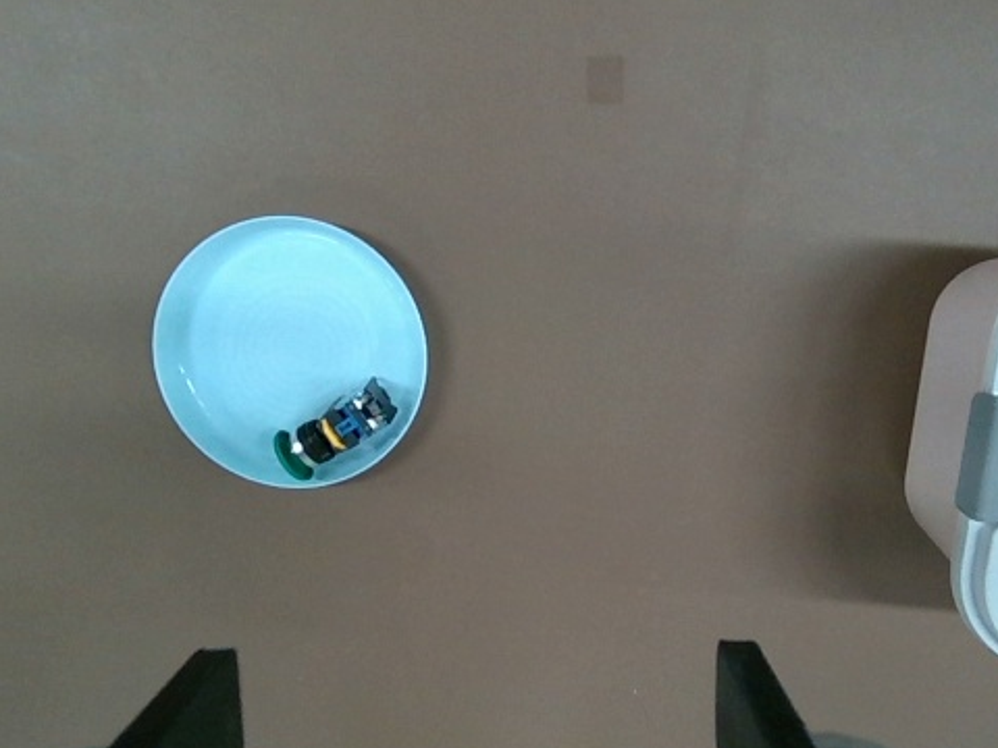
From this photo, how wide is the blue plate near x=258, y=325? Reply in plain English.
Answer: My estimate is 187 mm.
